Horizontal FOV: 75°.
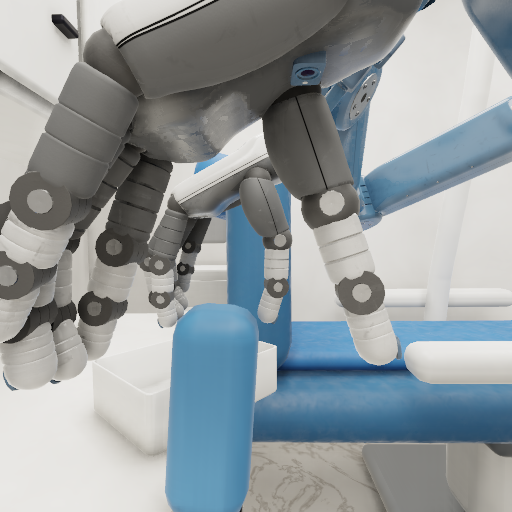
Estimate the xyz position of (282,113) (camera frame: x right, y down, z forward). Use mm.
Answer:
(14, -75, 175)

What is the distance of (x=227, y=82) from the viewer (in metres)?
0.136

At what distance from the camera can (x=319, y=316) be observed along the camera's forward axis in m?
1.954

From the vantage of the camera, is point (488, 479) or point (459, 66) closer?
point (488, 479)

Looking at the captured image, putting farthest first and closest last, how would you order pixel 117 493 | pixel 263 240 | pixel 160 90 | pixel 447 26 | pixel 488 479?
pixel 447 26, pixel 488 479, pixel 117 493, pixel 263 240, pixel 160 90

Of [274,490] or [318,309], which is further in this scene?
[318,309]

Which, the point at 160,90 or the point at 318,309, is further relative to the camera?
the point at 318,309

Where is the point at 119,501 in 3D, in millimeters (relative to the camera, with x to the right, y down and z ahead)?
(-157, 283, 386)

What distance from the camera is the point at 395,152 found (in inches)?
74.62

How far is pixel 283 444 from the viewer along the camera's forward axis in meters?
1.952

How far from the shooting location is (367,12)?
0.128 meters

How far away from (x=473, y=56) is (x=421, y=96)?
1.607 feet

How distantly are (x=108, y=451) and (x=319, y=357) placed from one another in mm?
740

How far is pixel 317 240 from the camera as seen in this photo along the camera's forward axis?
18.4cm

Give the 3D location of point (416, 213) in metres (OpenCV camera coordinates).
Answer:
(0.916, -0.243, 1.910)

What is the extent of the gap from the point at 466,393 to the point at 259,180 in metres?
0.986

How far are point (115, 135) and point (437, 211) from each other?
2104mm

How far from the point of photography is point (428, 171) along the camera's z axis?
24.63 inches

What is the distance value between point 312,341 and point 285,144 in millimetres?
1104

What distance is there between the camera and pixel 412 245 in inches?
75.59

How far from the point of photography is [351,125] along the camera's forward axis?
1.259ft

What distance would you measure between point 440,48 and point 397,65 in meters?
0.251

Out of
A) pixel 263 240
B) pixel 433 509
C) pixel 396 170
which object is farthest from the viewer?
pixel 433 509
